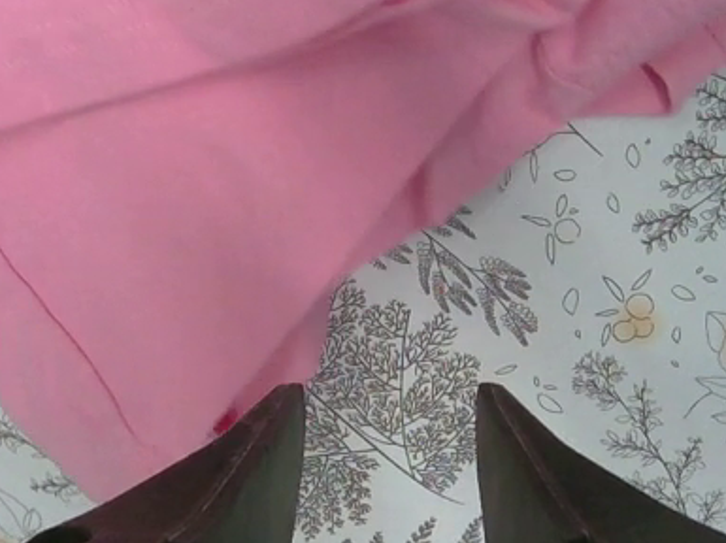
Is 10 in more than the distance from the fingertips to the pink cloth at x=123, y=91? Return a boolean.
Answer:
true
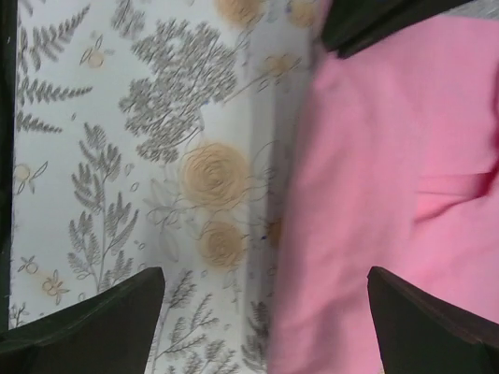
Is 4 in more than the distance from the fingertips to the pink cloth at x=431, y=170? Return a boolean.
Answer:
false
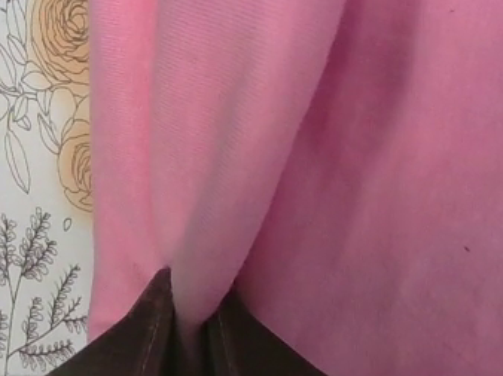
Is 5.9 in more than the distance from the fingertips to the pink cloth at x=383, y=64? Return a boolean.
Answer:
true
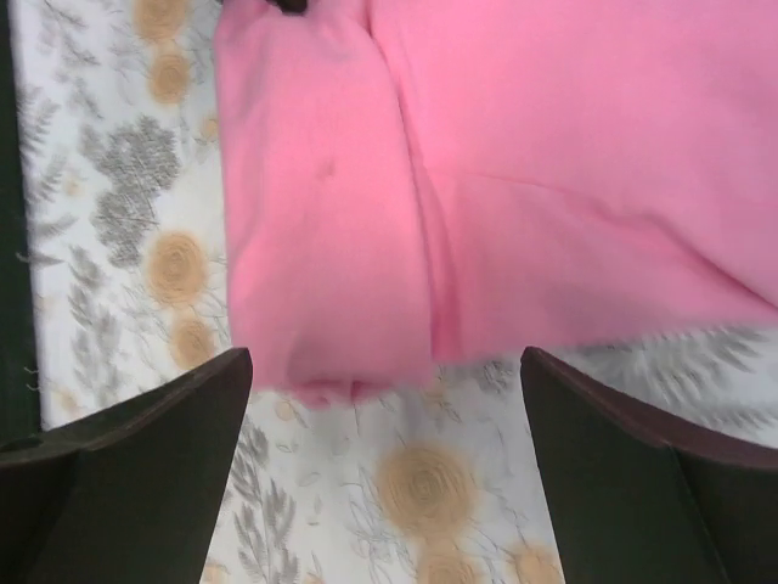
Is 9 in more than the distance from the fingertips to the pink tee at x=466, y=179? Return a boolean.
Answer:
true
